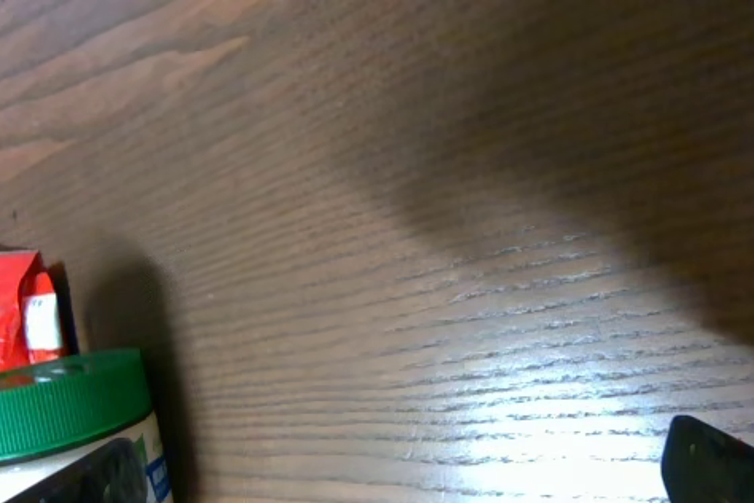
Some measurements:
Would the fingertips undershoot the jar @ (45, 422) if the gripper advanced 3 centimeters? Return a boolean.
true
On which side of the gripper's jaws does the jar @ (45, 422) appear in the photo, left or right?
left
